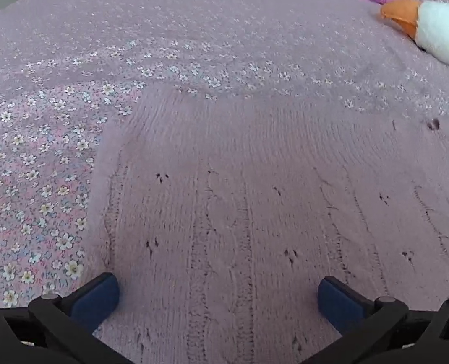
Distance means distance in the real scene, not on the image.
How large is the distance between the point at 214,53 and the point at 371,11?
0.561 m

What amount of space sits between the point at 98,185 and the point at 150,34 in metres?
0.284

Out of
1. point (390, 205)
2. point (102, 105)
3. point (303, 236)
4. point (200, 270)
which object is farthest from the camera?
point (102, 105)

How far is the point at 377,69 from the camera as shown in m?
0.383

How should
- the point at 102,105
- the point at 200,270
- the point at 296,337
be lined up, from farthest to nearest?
the point at 102,105 → the point at 200,270 → the point at 296,337

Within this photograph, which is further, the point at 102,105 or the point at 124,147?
the point at 102,105

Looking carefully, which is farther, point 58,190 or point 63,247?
point 58,190

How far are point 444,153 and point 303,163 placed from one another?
17.6 centimetres

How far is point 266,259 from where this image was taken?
17.4 centimetres

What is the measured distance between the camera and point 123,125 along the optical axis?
9.86 inches

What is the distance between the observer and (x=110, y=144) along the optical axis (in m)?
0.232

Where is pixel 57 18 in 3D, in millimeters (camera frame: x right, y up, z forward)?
(-316, 322, 479)

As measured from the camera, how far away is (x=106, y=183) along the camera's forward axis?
203 millimetres

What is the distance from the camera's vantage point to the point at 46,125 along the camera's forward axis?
0.832ft

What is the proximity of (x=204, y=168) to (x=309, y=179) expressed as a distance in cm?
7.6

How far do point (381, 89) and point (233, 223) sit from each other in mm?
279

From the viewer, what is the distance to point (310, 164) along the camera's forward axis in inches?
9.15

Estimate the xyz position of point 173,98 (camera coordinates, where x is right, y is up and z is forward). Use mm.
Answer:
(-47, 78, 281)

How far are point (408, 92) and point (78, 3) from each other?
64.3 cm

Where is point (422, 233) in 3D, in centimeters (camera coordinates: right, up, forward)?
(14.6, -3.5, 19.7)

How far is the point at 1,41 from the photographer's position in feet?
1.376

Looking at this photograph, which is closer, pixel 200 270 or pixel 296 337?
pixel 296 337

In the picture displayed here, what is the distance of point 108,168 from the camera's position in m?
0.214
